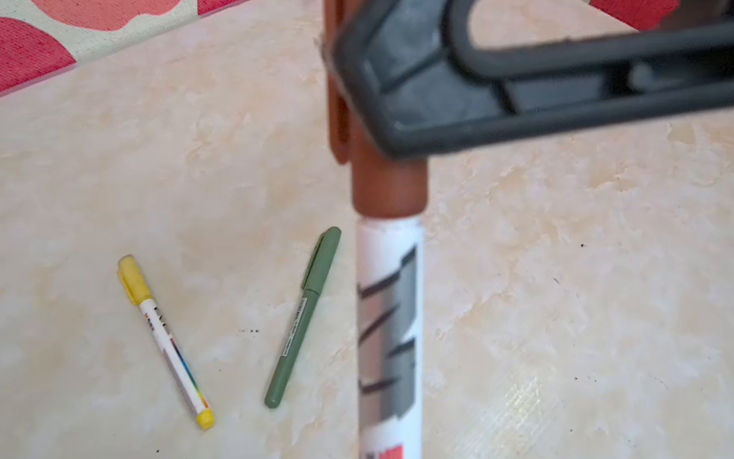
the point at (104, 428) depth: 31.3 cm
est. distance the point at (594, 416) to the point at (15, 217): 46.3 cm
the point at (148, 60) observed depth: 53.0 cm
